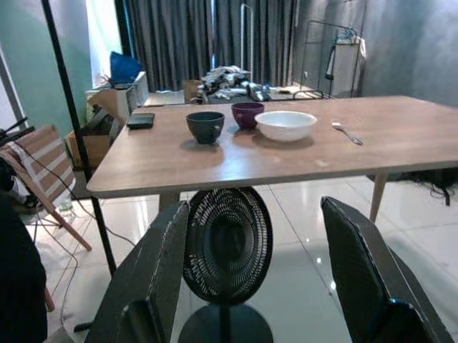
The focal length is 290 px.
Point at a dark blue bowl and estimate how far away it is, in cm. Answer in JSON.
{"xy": [205, 127], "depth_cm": 69.4}
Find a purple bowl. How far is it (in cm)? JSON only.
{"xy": [247, 114], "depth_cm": 82.0}
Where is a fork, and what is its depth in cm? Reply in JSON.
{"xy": [347, 131], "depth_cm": 81.8}
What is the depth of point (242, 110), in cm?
82.2
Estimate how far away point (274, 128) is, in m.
0.724
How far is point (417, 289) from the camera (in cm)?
6.6
